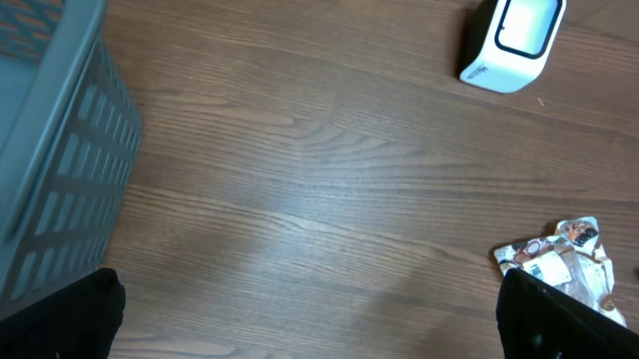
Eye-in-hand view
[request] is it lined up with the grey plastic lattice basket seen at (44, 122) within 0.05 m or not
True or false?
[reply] False.
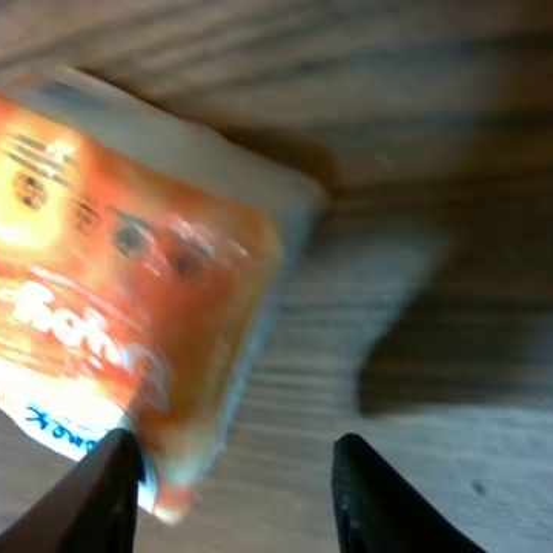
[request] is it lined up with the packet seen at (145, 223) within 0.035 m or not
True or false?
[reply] False.
